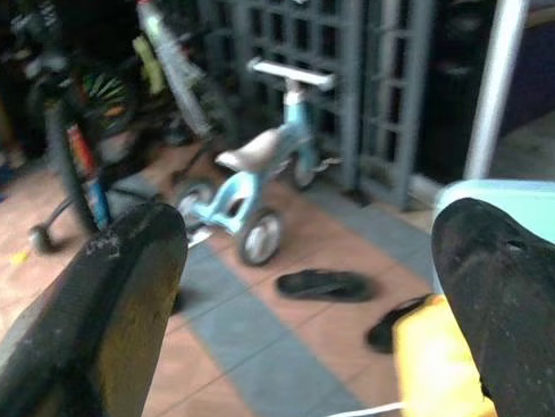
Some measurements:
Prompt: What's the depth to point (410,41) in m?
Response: Close to 1.09 m.

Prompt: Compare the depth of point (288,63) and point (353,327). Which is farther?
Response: Point (288,63) is more distant.

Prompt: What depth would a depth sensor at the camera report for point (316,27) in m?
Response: 1.28 m, roughly.

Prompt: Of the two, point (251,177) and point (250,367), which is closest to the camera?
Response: Looks like point (250,367).

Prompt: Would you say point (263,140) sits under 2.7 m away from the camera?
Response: yes

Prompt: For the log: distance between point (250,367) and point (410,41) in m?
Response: Roughly 0.84 m.

